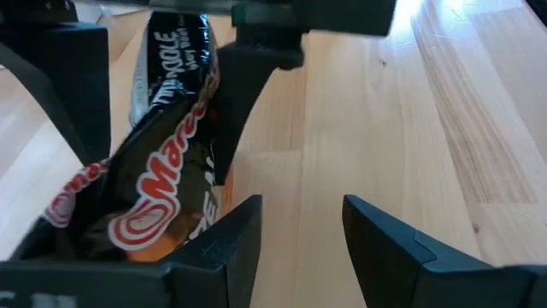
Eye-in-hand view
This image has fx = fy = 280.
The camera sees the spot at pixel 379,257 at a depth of 75mm.
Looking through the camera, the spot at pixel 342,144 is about 200mm away.
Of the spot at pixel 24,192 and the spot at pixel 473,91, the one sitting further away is the spot at pixel 24,192.
